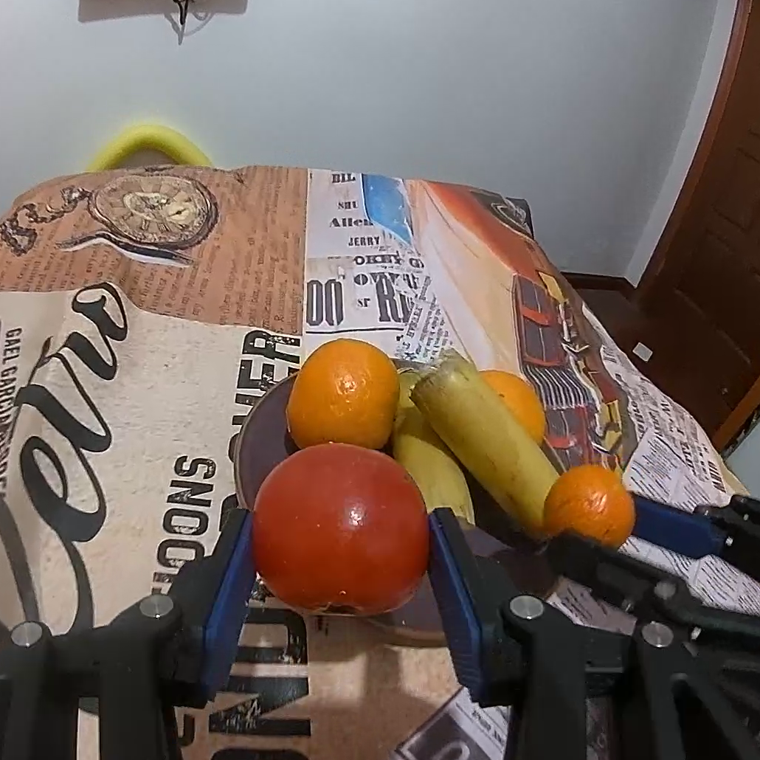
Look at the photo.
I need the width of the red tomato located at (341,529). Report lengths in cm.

4.4 cm

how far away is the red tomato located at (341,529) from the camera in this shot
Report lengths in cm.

Around 9.9 cm.

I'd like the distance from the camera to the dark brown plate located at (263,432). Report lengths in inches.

Roughly 9.5 in.

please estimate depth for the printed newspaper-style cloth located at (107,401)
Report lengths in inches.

It's about 9.7 in away.

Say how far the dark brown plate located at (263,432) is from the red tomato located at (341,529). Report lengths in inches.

Looks like 5.9 in.

